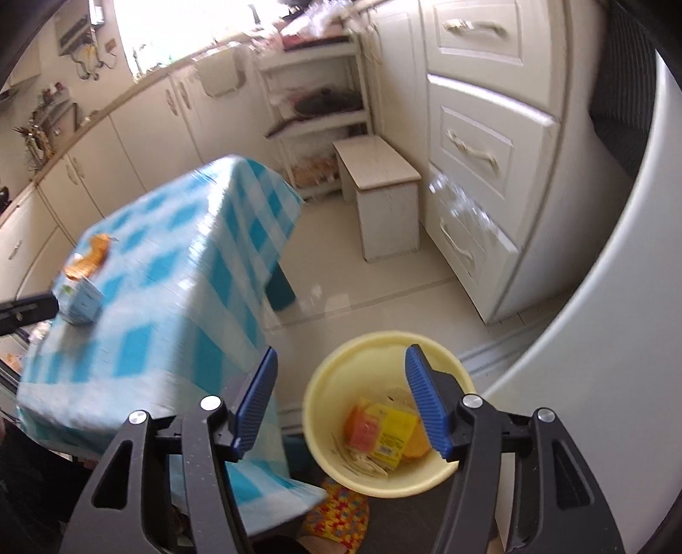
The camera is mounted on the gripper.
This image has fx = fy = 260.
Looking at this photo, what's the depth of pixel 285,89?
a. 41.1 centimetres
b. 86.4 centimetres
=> b
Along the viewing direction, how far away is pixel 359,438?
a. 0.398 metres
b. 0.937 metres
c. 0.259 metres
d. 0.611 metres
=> a
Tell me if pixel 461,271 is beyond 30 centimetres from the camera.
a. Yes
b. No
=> a
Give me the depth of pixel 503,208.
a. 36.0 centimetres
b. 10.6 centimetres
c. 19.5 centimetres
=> a
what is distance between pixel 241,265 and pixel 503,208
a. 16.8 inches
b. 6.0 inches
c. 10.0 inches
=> a
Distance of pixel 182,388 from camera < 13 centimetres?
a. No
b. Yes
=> a
